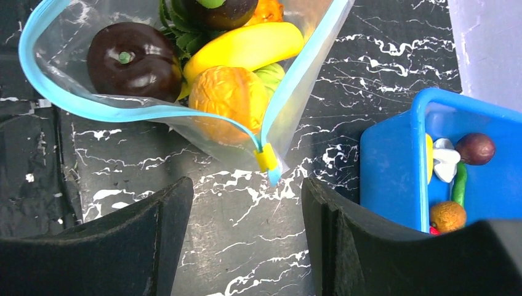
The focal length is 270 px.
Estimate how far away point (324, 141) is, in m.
0.403
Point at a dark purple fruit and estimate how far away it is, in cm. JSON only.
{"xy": [475, 148], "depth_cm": 44.4}
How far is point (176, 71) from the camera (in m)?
0.202
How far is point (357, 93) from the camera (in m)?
0.439
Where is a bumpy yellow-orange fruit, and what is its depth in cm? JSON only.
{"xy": [229, 95], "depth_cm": 17.1}
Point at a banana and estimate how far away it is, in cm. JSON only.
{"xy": [252, 46], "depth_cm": 21.4}
